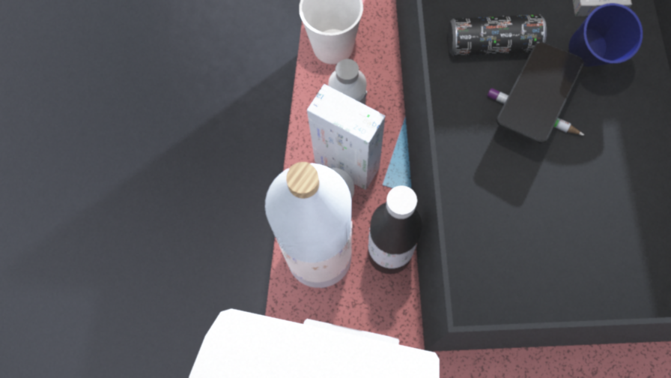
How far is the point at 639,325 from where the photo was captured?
63.7cm

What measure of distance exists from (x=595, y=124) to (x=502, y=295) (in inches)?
11.41

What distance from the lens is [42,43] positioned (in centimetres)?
176.4

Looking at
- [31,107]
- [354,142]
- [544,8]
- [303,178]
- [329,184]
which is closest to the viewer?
[303,178]

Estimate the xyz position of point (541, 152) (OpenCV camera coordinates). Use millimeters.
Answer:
(293, -52, 914)

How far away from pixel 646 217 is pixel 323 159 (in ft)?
1.470

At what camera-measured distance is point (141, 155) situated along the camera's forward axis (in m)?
1.648

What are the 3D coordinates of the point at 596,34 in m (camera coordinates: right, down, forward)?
(0.381, -0.226, 0.940)

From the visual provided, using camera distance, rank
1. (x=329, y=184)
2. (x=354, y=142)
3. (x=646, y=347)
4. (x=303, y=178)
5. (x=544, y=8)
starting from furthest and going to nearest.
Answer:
(x=544, y=8) → (x=646, y=347) → (x=354, y=142) → (x=329, y=184) → (x=303, y=178)

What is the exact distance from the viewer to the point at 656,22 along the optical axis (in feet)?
3.206

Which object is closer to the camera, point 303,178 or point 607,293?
point 303,178

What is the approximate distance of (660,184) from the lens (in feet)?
2.931

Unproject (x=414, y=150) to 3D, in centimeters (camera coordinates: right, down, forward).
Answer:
(10.3, -5.0, 84.1)

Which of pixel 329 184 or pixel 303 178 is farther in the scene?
pixel 329 184

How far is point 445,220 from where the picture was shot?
2.903ft

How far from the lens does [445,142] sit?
92.2 cm

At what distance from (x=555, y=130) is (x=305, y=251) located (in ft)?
1.499

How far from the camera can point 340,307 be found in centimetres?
85.3

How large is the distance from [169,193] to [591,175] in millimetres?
1052

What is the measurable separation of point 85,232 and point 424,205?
1095 millimetres

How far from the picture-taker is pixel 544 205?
2.913 feet

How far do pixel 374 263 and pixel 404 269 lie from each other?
0.159 ft

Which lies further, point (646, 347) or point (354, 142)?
point (646, 347)
